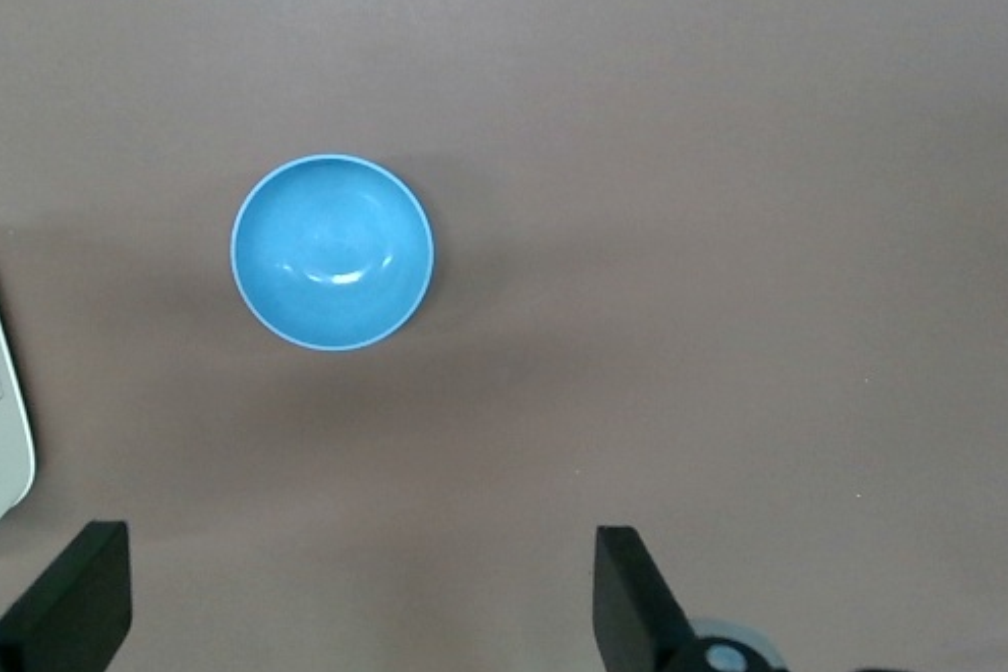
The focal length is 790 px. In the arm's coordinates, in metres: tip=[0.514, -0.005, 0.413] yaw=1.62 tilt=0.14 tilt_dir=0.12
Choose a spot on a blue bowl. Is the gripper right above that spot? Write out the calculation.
Blue bowl: pixel (332, 251)
Going straight down, the gripper lands at: (394, 203)
Gap right in the image: about -0.046 m
Gap up in the image: about -0.037 m
Image right, in the arm's axes = (cos(yaw), sin(yaw)) = (cos(1.62), sin(1.62)) = (-0.049, 0.999)
Image up, in the arm's axes = (-sin(yaw), cos(yaw)) = (-0.999, -0.049)
Move = gap right * image right + gap up * image up = -0.046 * (-0.049, 0.999) + (-0.037) * (-0.999, -0.049) = (0.039, -0.044) m
Goal = tip + move = (0.514, -0.005) + (0.039, -0.044) = (0.553, -0.049) m
Distance to move = sqrt(0.039^2 + (-0.044)^2) = 0.059 m
Lined up (within 0.02 m)? 0.059 >= 0.02, so no
